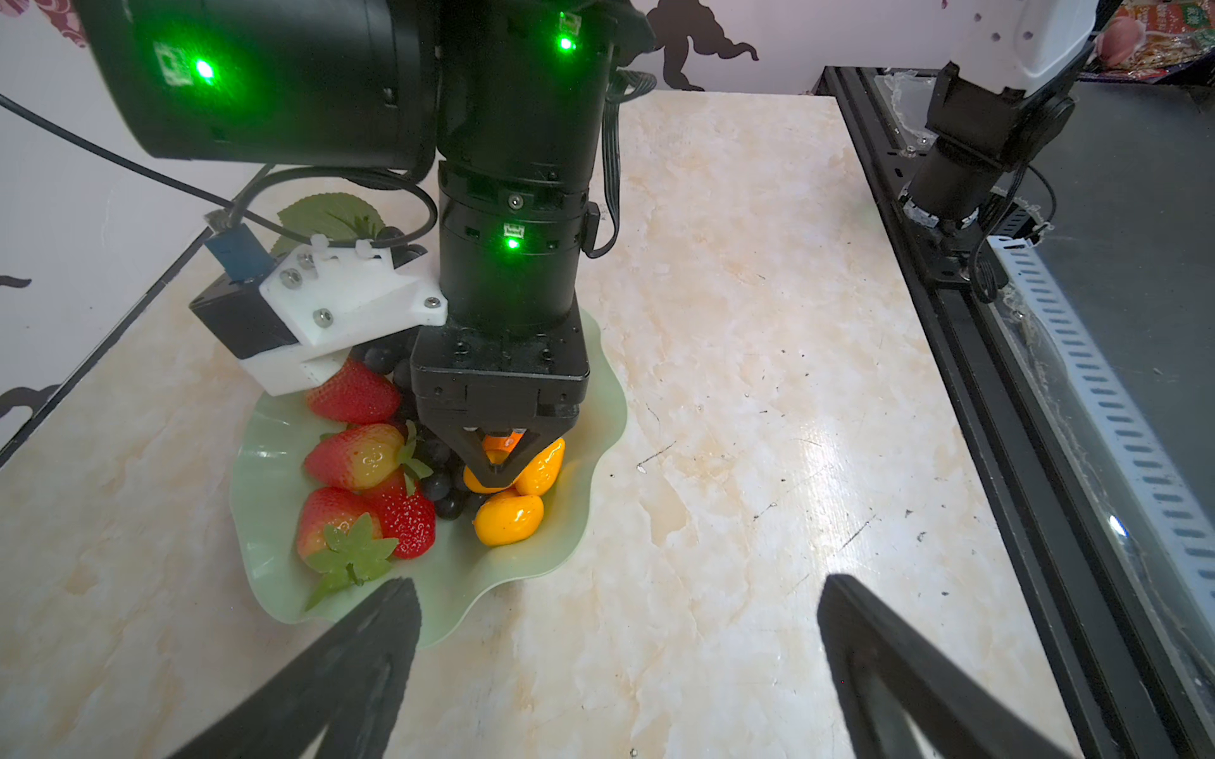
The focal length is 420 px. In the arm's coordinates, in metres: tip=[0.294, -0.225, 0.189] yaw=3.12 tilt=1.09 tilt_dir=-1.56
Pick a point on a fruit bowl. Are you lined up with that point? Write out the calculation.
Fruit bowl: pixel (462, 567)
Where the gripper would land, going straight down: (631, 654)
Error right in the image: about -0.094 m
Error up in the image: about 0.039 m
Image right, in the arm's axes = (cos(yaw), sin(yaw)) = (cos(3.12), sin(3.12)) = (-1.000, 0.022)
Image up, in the arm's axes = (-sin(yaw), cos(yaw)) = (-0.022, -1.000)
Move = error right * image right + error up * image up = -0.094 * (-1.000, 0.022) + 0.039 * (-0.022, -1.000) = (0.093, -0.041) m
Goal = tip + move = (0.294, -0.225) + (0.093, -0.041) = (0.387, -0.266) m
Length of the move = sqrt(0.093^2 + (-0.041)^2) = 0.102 m
Lined up (within 0.02 m)? 0.102 >= 0.02, so no
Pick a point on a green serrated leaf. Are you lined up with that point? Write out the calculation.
Green serrated leaf: pixel (331, 214)
Where the gripper would land, going straight down: (631, 654)
Error right in the image: about -0.182 m
Error up in the image: about 0.217 m
Image right, in the arm's axes = (cos(yaw), sin(yaw)) = (cos(3.12), sin(3.12)) = (-1.000, 0.022)
Image up, in the arm's axes = (-sin(yaw), cos(yaw)) = (-0.022, -1.000)
Move = error right * image right + error up * image up = -0.182 * (-1.000, 0.022) + 0.217 * (-0.022, -1.000) = (0.177, -0.221) m
Goal = tip + move = (0.294, -0.225) + (0.177, -0.221) = (0.471, -0.446) m
Length of the move = sqrt(0.177^2 + (-0.221)^2) = 0.283 m
Lined up (within 0.02 m)? 0.283 >= 0.02, so no
